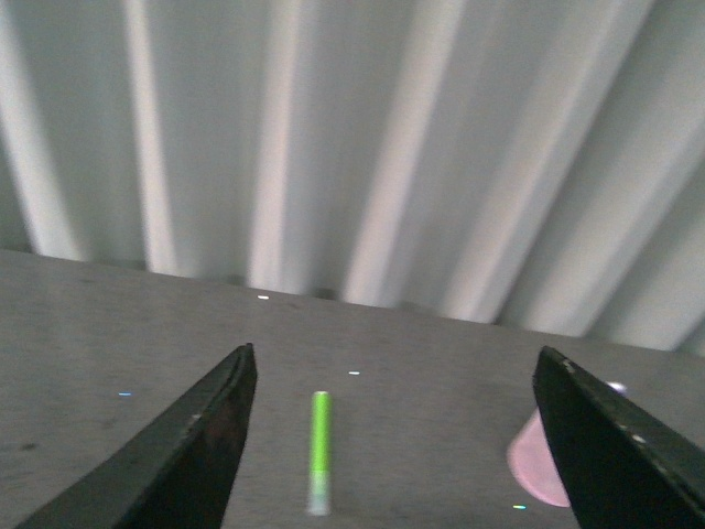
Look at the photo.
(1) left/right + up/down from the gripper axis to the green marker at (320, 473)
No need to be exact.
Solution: left: 40 mm; down: 313 mm
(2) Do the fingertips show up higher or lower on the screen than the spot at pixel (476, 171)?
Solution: lower
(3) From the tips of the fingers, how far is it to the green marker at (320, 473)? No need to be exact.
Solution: around 369 mm
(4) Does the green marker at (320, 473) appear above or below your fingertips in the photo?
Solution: below
